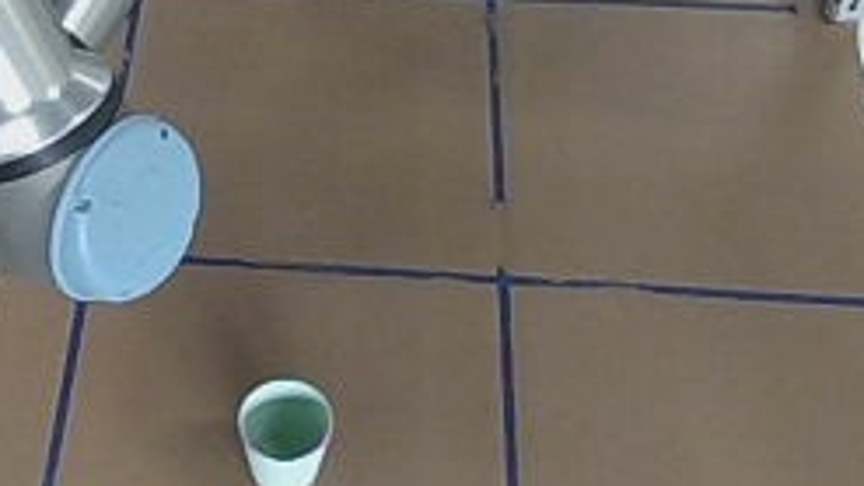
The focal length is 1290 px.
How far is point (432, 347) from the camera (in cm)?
119.0
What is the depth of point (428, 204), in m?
1.292
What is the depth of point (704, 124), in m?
1.352
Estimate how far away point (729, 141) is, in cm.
134.2
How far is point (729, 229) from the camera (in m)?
1.273
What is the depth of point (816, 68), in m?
1.398
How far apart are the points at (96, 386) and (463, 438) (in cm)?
33.1
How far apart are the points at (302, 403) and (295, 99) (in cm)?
41.6
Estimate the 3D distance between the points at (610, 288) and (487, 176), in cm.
17.3
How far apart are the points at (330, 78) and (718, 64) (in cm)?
42.3
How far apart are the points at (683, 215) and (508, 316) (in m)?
0.223
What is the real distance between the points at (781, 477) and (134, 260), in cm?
64.1
